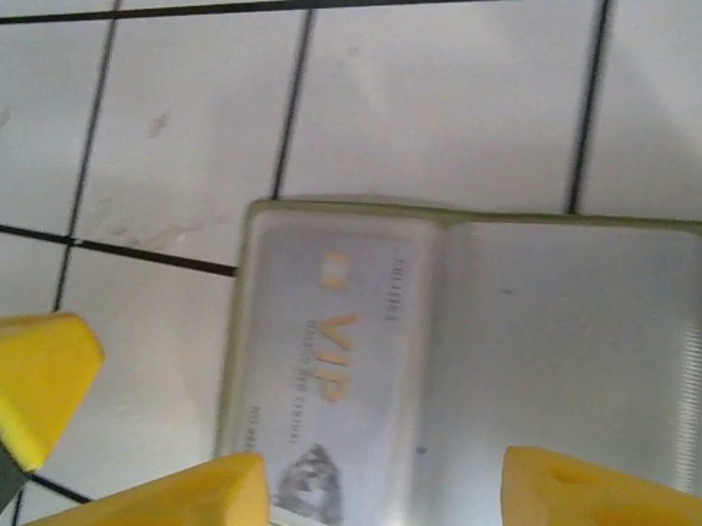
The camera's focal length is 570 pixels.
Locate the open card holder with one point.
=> column 600, row 383
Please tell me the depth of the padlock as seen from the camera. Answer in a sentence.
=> I don't see a padlock.
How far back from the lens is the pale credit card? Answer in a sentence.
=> In camera coordinates, the pale credit card has a depth of 17.0 centimeters.
